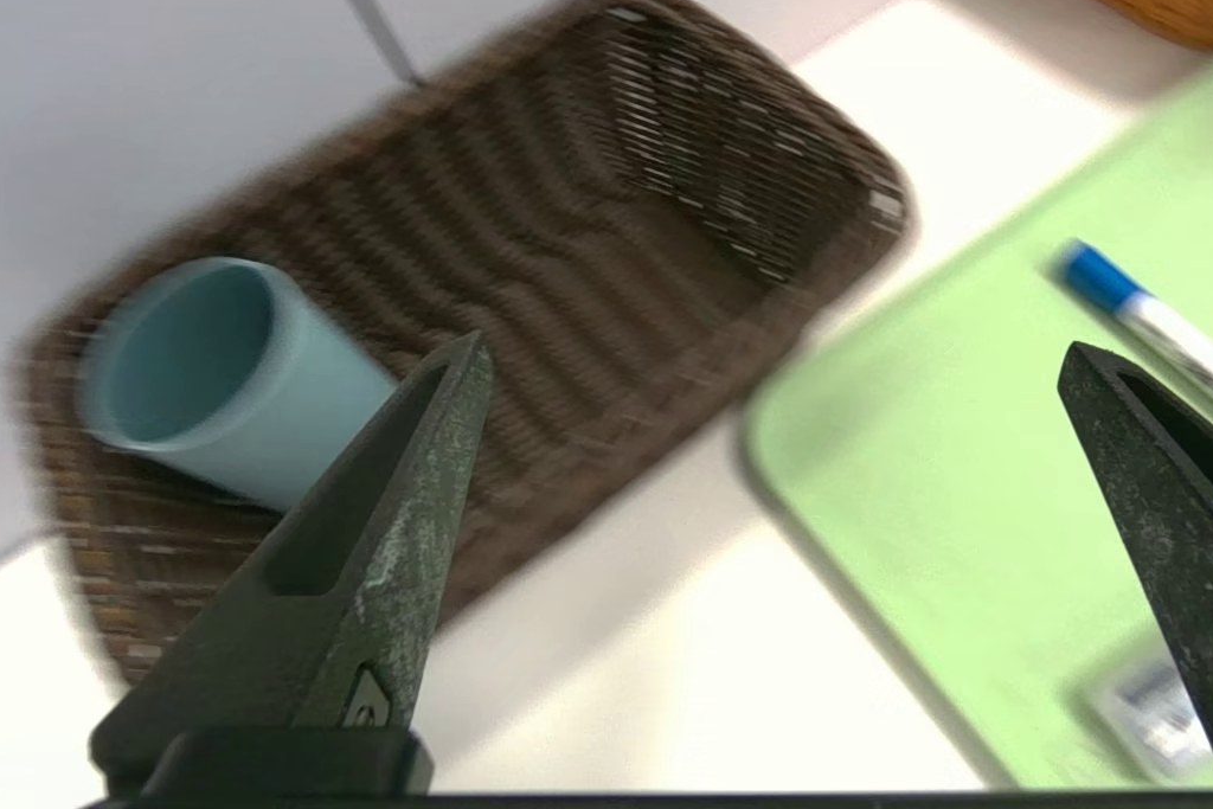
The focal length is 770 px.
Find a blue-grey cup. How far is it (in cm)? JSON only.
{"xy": [219, 313], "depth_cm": 27.6}
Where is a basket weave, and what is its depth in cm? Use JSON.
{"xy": [614, 203], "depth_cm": 39.7}
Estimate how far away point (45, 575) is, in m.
0.356
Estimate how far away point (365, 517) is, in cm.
8.4
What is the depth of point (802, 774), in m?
0.268
